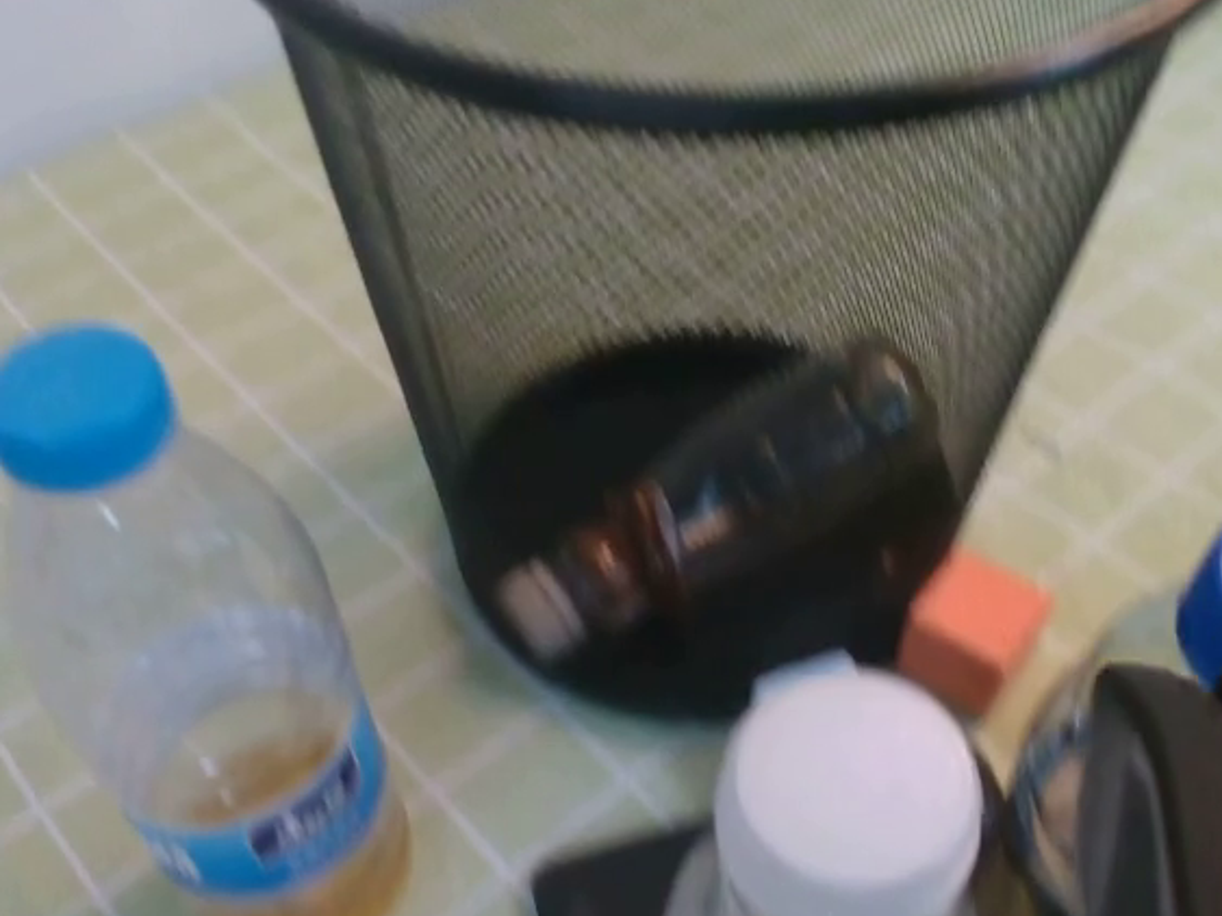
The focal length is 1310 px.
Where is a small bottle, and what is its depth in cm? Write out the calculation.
Pixel: (828, 880)
Opposite edges: (715, 828), (979, 828)
Apparent size = 979 - 715 = 264 px
Actual size: about 3.9 cm
Depth = focal length * actual size / apparent size = 1310 * 3.9 / 264 = 19.4 cm
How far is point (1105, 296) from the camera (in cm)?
55.6
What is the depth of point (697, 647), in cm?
41.7
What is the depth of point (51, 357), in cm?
22.7
